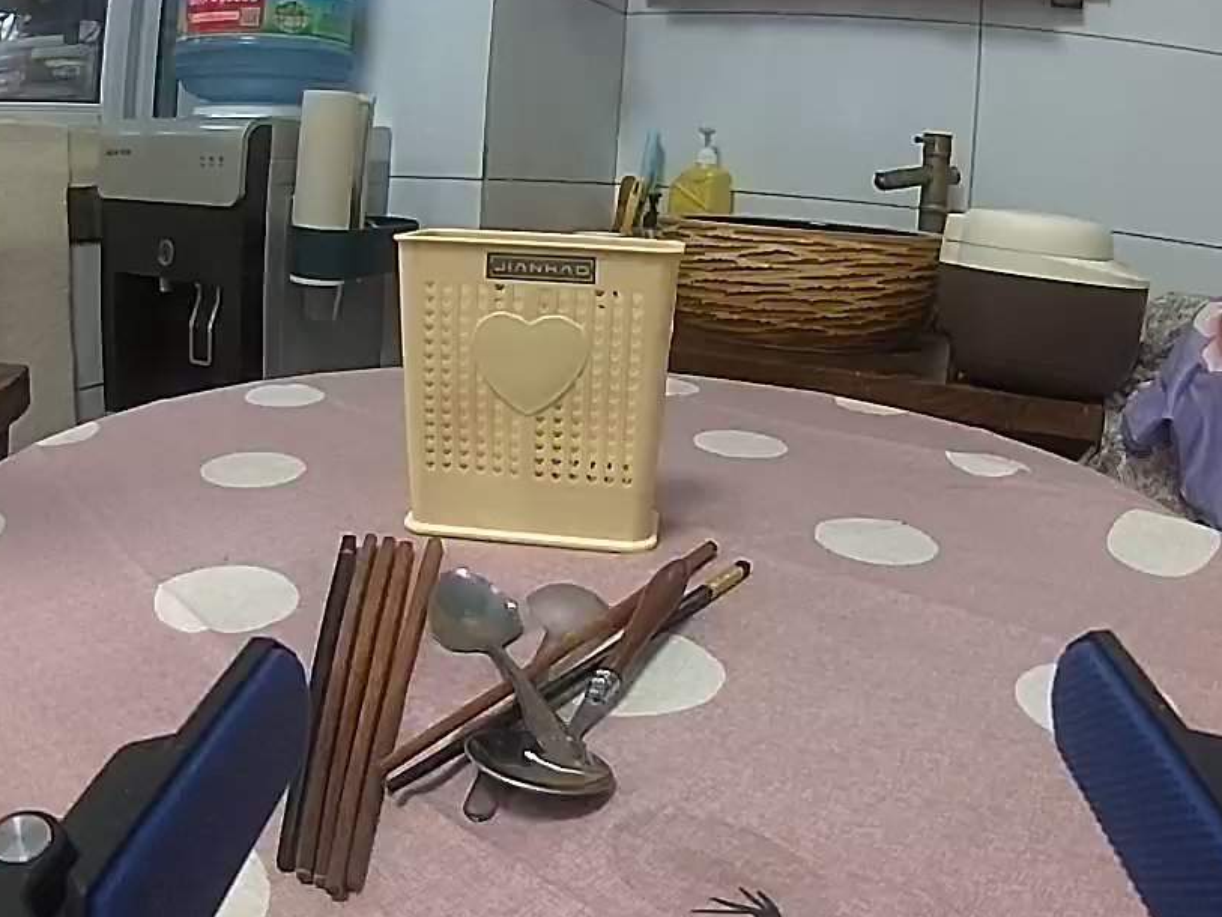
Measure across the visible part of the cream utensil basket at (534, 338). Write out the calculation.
True span ≈ 13.2 cm
Edges: (405, 377), (663, 396)
Span in the image = √((663 - 405)² + (396 - 377)²) = 259 px
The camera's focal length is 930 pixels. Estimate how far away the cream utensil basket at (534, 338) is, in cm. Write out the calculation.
Depth = focal length · true span / span in the image = 930 · 13.2 / 259 = 47.4 cm
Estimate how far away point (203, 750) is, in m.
0.08
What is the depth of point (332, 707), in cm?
29.8
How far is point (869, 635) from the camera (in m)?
0.40
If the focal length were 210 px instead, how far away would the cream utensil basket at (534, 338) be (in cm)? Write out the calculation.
Depth = focal length · true span / span in the image = 210 · 13.2 / 259 = 10.7 cm
